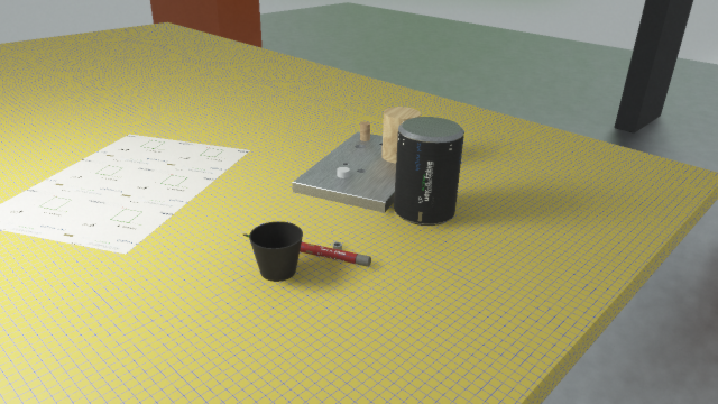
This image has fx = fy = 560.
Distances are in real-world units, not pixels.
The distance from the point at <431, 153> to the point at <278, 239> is 187 millimetres.
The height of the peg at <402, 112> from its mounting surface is 65 millimetres.
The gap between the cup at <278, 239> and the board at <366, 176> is 137 millimetres.
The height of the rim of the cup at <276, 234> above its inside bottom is 38 millimetres.
